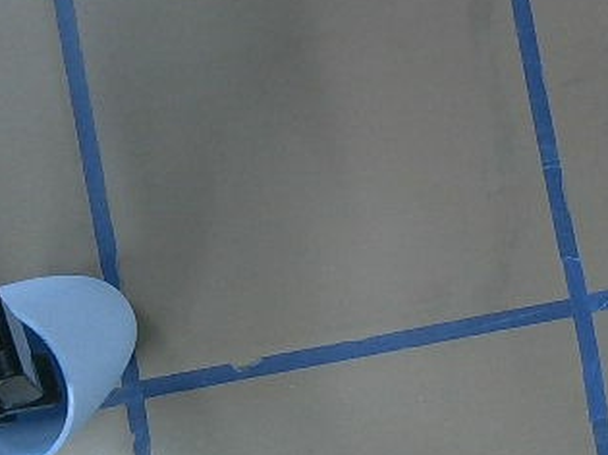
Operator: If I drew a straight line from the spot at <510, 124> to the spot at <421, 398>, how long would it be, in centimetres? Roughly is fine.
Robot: 16 centimetres
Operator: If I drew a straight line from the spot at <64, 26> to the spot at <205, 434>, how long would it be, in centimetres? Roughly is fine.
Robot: 23 centimetres
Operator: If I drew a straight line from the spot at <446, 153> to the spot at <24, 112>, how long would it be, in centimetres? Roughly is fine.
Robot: 23 centimetres
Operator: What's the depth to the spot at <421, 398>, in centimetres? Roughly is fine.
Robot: 47 centimetres
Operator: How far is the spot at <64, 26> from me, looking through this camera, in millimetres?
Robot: 502 millimetres
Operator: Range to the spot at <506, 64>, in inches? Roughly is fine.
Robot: 19 inches
